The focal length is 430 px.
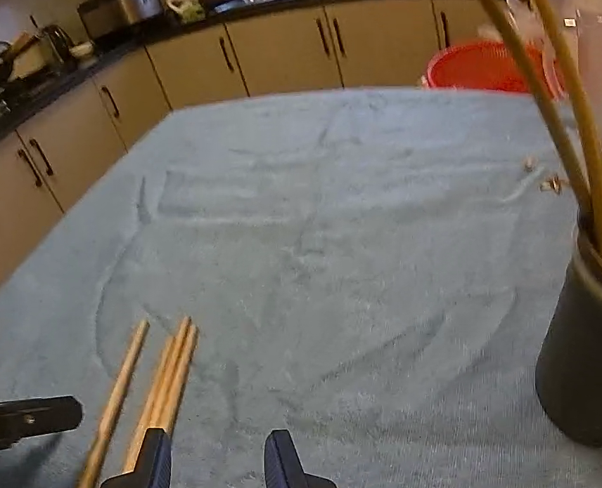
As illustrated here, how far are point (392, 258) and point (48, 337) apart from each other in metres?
0.271

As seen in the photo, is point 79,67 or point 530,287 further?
point 79,67

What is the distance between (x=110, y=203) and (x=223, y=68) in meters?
1.277

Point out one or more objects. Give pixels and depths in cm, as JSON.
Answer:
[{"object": "red basket", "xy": [496, 66], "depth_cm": 86.4}, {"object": "loose chopsticks", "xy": [152, 399], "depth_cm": 23.2}]

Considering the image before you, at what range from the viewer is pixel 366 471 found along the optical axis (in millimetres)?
183

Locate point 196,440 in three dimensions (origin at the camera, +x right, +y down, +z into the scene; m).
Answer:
(-0.054, 0.105, 0.209)

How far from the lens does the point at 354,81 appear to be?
1.493 m

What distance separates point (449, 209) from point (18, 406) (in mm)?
326

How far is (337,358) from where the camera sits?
0.791ft

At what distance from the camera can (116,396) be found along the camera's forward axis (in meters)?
0.237

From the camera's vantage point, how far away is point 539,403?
19.6 cm

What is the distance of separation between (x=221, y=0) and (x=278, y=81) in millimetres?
553

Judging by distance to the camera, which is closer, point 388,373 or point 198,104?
point 388,373

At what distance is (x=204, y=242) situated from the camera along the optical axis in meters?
0.355

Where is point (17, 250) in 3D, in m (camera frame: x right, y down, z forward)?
(-0.754, -0.012, 0.987)

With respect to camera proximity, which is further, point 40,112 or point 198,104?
point 198,104

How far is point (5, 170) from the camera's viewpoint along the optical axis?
3.111 feet

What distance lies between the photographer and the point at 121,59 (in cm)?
140.6
